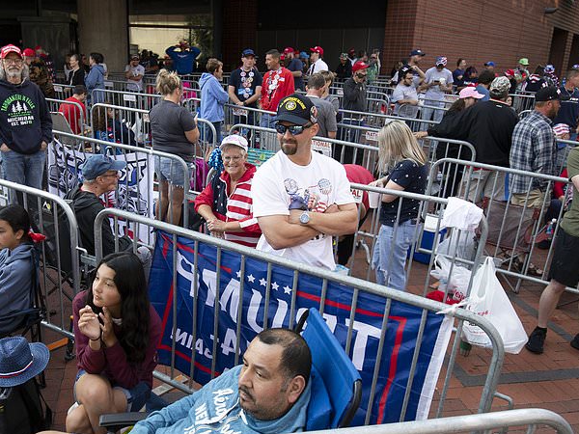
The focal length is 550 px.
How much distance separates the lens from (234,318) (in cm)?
317

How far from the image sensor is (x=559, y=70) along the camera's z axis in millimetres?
36209

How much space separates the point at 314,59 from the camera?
15982mm

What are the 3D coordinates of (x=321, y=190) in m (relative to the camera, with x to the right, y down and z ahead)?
(0.19, -0.17, 3.54)

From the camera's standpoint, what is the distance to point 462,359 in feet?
15.7

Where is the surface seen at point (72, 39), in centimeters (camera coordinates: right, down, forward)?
(-956, -783, 2340)

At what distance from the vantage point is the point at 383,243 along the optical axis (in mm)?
5307

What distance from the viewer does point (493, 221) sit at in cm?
751

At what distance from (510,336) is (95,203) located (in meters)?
3.12

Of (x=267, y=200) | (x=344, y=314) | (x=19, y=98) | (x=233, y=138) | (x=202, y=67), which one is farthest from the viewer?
(x=202, y=67)

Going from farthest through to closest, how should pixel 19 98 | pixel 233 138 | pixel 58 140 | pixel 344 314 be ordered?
pixel 58 140 > pixel 19 98 > pixel 233 138 > pixel 344 314

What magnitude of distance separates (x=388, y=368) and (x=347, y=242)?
2580 mm

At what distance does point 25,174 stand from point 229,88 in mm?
6298

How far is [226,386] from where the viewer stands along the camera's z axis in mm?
2512

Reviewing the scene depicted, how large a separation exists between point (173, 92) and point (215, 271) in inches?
164

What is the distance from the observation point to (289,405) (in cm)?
223

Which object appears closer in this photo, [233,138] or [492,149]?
[233,138]

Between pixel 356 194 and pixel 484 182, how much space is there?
2606mm

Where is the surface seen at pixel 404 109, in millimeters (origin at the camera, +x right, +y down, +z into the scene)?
(2417, -2311, 12329)

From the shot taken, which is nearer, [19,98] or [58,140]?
[19,98]

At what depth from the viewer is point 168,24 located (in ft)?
79.0

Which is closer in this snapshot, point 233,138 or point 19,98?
point 233,138

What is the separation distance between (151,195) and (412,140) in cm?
262
